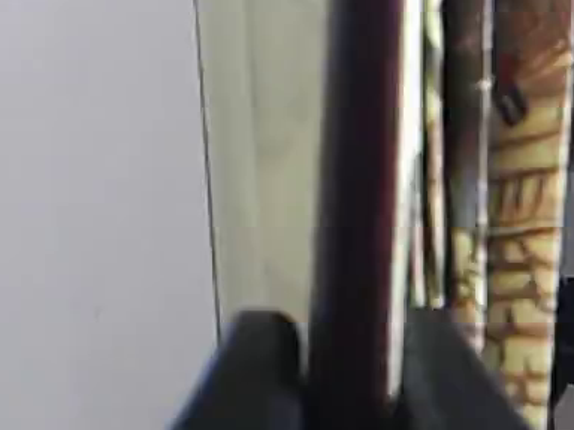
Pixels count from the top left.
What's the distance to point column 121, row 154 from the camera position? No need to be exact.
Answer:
61 cm.
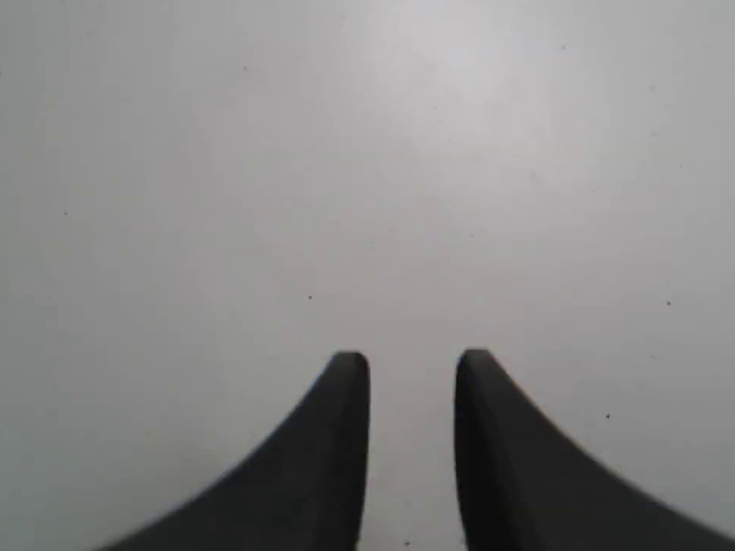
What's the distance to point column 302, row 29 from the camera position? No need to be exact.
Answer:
19 cm.
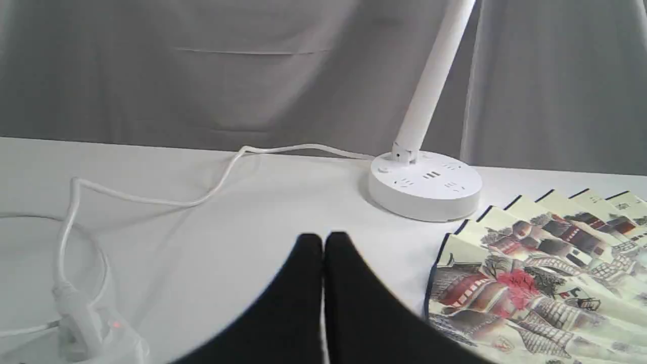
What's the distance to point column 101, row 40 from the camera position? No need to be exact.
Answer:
145 cm.
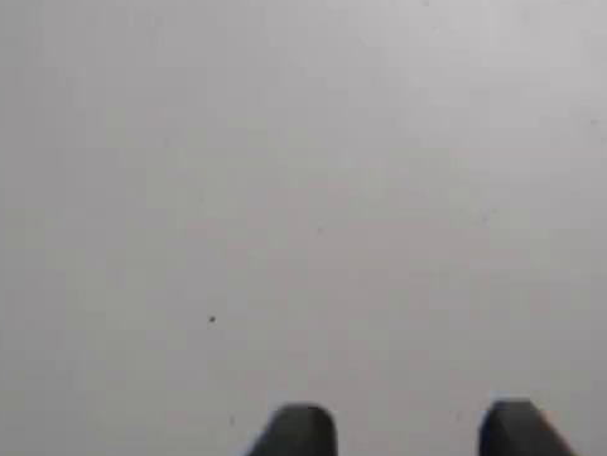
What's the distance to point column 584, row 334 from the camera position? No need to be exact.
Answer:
19 cm.
